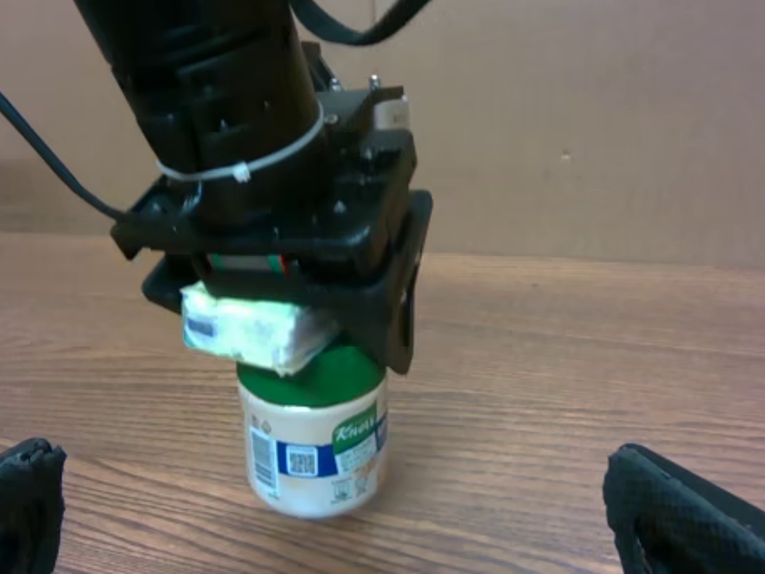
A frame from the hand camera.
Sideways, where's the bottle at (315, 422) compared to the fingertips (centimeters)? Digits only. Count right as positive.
-1.3
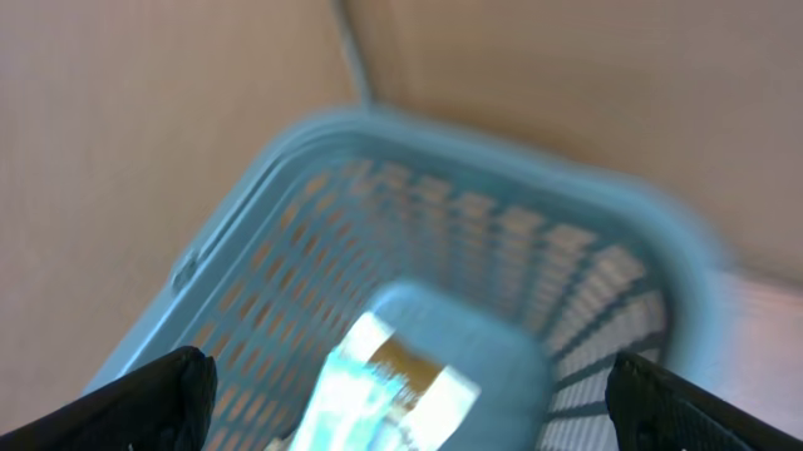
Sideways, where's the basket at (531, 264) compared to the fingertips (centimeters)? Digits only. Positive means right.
10.4
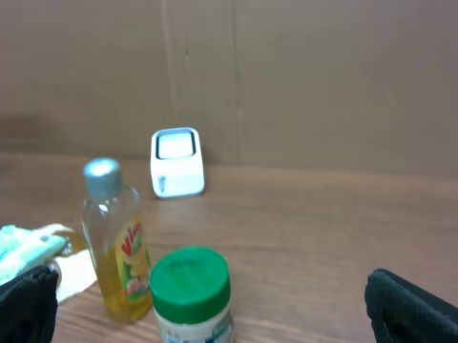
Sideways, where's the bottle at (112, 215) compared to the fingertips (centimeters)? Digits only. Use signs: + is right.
-9.5
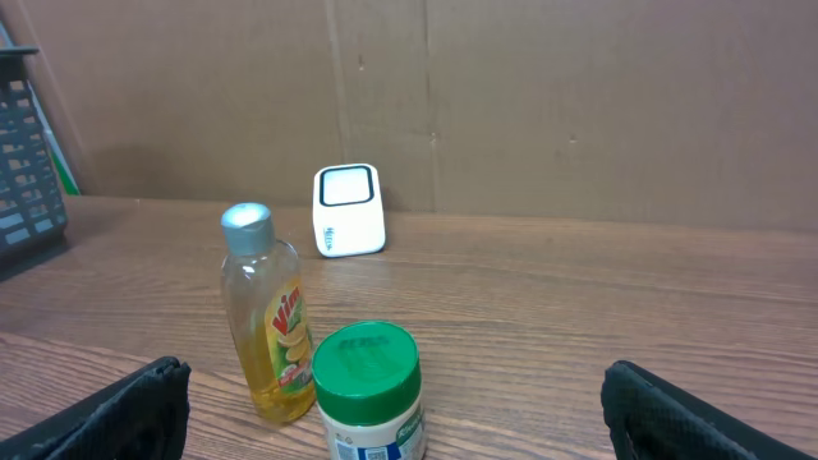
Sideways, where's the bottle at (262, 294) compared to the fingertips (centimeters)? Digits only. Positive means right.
-9.4
